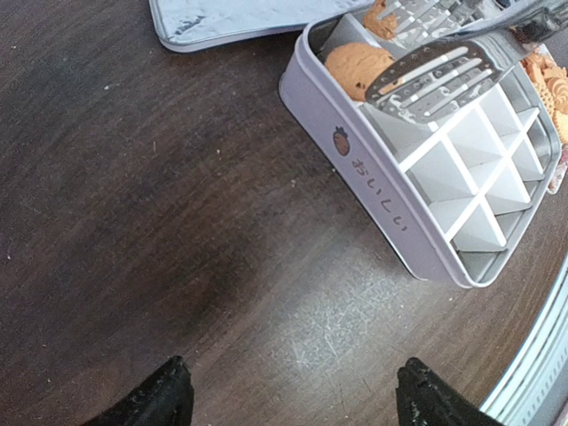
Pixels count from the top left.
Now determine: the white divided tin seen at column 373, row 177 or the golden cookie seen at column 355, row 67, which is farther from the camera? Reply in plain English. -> For the white divided tin seen at column 373, row 177 versus the golden cookie seen at column 355, row 67, the deeper object is the white divided tin.
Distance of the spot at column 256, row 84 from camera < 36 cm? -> yes
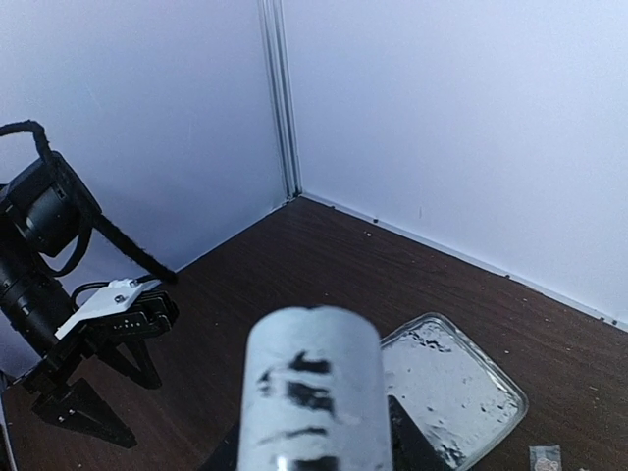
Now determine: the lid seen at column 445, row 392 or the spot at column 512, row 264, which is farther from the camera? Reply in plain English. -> For the lid seen at column 445, row 392 versus the spot at column 512, row 264, the deeper object is the spot at column 512, row 264.
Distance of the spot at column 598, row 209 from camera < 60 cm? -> yes
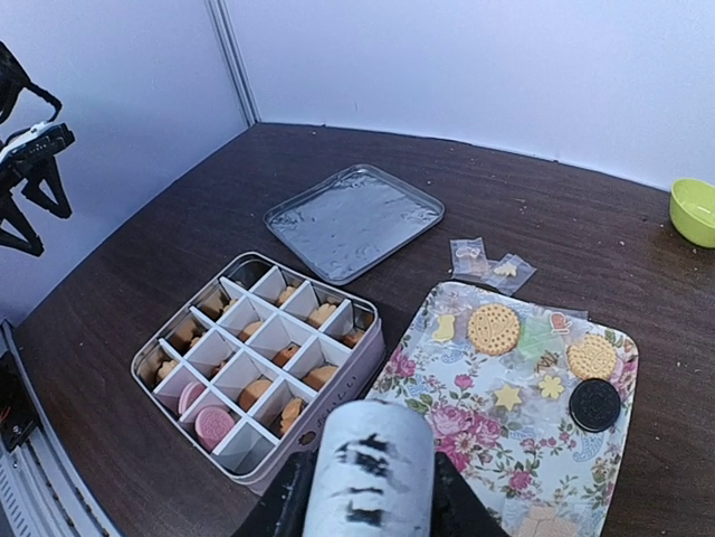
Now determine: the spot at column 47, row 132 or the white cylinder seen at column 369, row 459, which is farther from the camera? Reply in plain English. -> For the spot at column 47, row 132 versus the white cylinder seen at column 369, row 459, the deeper object is the spot at column 47, row 132.
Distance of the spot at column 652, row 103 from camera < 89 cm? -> yes
